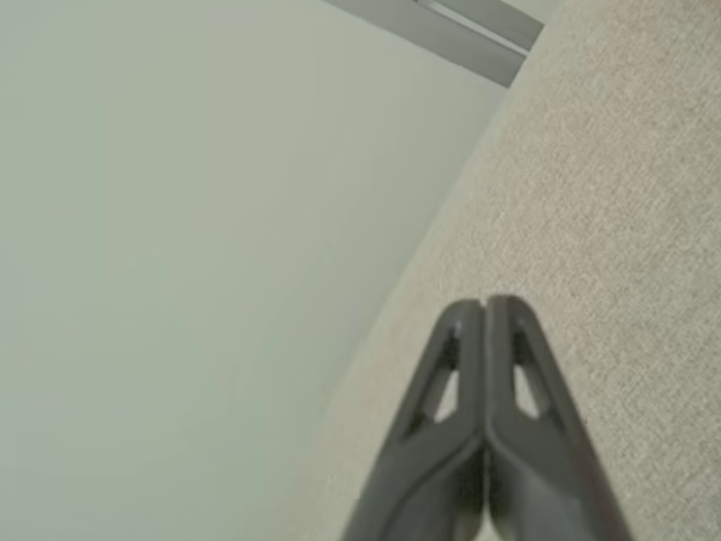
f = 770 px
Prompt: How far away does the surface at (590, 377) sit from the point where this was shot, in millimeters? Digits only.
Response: 256

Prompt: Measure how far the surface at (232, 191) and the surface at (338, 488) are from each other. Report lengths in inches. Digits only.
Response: 17.3

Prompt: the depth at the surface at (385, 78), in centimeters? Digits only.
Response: 77.7

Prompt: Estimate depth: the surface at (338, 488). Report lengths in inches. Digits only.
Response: 18.8

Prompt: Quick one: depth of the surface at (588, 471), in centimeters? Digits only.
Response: 7.4

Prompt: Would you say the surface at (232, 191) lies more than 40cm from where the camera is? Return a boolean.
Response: True

